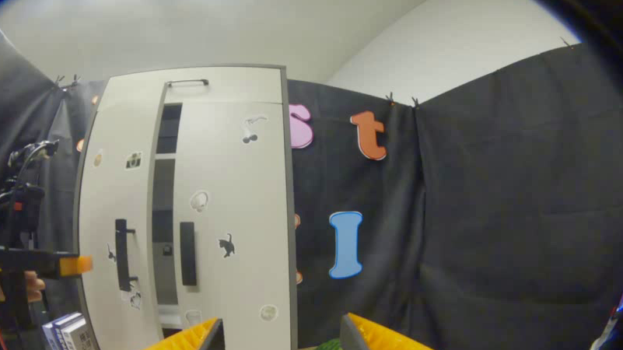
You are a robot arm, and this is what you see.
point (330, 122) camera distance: 1124 millimeters
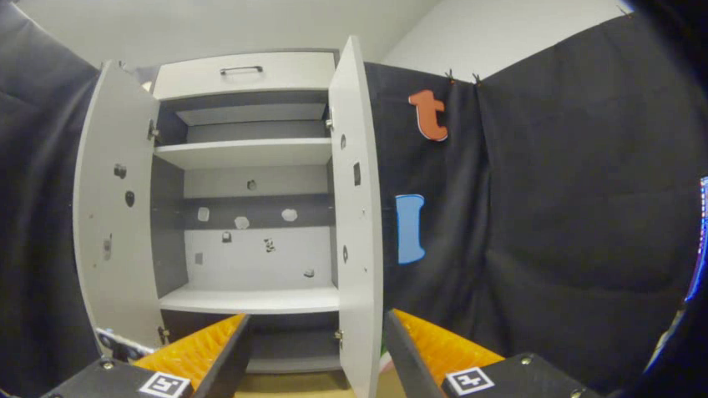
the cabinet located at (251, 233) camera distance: 817 millimeters
